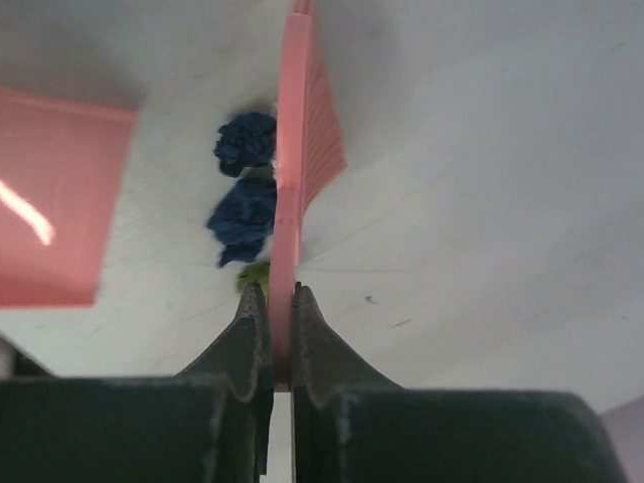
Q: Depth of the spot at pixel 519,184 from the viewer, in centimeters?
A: 33.7 cm.
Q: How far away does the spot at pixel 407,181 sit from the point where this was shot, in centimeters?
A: 31.1 cm.
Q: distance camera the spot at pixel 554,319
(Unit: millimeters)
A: 442 mm.
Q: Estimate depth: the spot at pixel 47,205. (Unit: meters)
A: 0.253 m.
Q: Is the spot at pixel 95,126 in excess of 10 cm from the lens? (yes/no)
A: Yes.
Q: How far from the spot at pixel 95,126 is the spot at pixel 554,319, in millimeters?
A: 435 mm.
